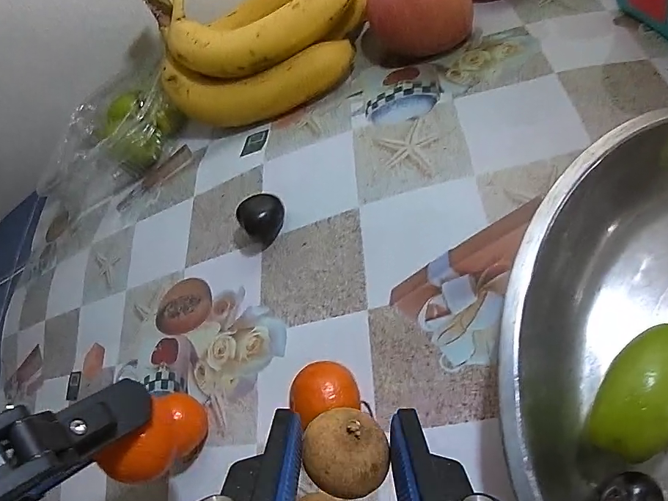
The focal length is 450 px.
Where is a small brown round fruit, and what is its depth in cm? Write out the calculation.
Position in the image: (344, 443)
Edges: (346, 408), (346, 499)
Span in the image = 499 - 408 = 91 px
Real span ≈ 2.5 cm
Depth = focal length · real span / span in the image = 450 · 2.5 / 91 = 12.4 cm
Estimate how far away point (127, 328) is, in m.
0.313
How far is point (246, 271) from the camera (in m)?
0.274
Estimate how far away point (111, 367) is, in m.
0.308
